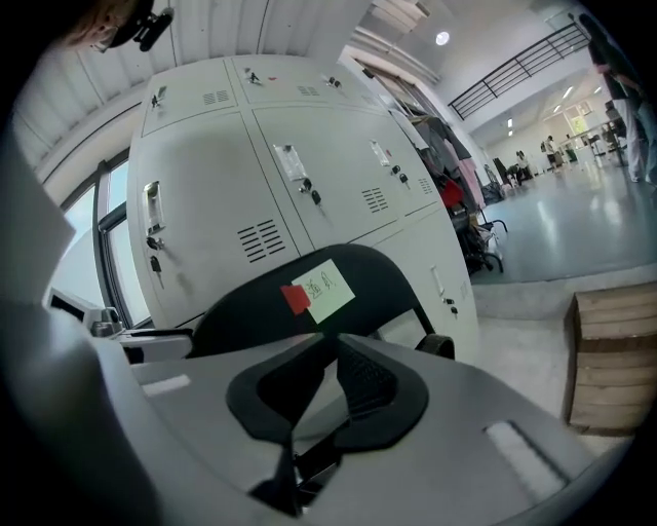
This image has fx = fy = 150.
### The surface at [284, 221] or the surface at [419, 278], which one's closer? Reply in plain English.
Looking at the surface at [419, 278] and the surface at [284, 221], the camera sits closer to the surface at [284, 221].

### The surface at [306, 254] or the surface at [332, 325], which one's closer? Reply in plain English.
Looking at the surface at [332, 325] and the surface at [306, 254], the camera sits closer to the surface at [332, 325].

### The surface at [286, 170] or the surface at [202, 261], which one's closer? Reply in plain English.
Looking at the surface at [202, 261] and the surface at [286, 170], the camera sits closer to the surface at [202, 261].

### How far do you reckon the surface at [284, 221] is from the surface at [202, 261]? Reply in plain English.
The surface at [202, 261] lies at a distance from the surface at [284, 221] of about 15.6 centimetres.

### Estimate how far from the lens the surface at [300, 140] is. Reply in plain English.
The picture puts the surface at [300, 140] at a depth of 30.9 centimetres.

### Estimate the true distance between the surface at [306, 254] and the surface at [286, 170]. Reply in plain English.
The Euclidean distance from the surface at [306, 254] to the surface at [286, 170] measures 18.1 centimetres.

